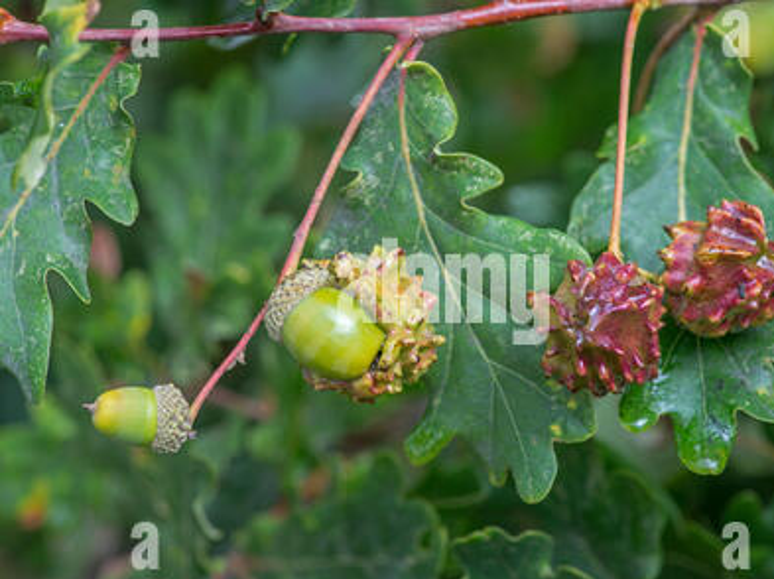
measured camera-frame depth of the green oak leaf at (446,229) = 29.7 centimetres.
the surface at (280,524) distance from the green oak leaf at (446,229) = 10.5 centimetres.
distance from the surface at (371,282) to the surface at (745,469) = 13.6 centimetres.
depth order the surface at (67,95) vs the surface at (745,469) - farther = The surface at (745,469).
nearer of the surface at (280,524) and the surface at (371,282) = The surface at (371,282).
